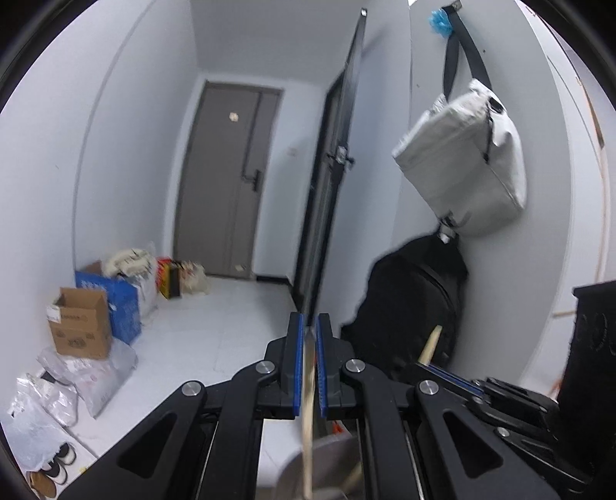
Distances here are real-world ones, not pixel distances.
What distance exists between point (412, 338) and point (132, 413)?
36.72 inches

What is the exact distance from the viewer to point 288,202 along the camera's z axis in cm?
227.2

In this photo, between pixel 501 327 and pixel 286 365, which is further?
pixel 501 327

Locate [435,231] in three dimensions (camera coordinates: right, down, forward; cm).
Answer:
(28.0, -6.7, 46.4)

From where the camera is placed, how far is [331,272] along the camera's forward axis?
1.213 meters

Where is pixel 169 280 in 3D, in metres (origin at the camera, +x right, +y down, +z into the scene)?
(-1.000, 0.130, 1.518)

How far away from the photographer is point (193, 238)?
216.8 centimetres

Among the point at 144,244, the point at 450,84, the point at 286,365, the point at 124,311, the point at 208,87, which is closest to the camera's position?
the point at 286,365

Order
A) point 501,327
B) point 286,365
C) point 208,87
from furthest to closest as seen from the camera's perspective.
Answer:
point 208,87, point 501,327, point 286,365

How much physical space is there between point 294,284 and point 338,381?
2.202m

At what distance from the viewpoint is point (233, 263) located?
7.599ft

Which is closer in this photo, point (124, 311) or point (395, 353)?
point (395, 353)

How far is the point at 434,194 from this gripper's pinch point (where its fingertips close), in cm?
30.7

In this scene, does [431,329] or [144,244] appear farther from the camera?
[144,244]

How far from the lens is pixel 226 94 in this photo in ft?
6.132

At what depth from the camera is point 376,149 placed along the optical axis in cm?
84.4

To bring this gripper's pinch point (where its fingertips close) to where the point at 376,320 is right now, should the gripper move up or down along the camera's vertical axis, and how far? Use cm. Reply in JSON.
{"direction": "down", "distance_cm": 8.2}

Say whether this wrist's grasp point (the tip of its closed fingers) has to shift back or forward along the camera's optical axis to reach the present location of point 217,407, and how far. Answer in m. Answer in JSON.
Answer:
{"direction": "back", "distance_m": 0.068}

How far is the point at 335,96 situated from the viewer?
1.630 metres

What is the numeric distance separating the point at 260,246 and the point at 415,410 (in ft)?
7.658

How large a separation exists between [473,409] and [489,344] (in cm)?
34.7

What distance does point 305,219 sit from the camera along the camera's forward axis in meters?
2.170

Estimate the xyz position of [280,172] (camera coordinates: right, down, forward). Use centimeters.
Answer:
(-26.7, -87.5, 218.8)

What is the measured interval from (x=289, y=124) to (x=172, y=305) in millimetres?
1955

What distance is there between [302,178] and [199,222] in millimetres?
1106

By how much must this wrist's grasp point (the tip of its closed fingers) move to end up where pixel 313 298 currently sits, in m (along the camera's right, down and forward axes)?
(0.024, 0.109, 0.802)

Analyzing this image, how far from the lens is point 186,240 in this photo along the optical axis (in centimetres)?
215.6
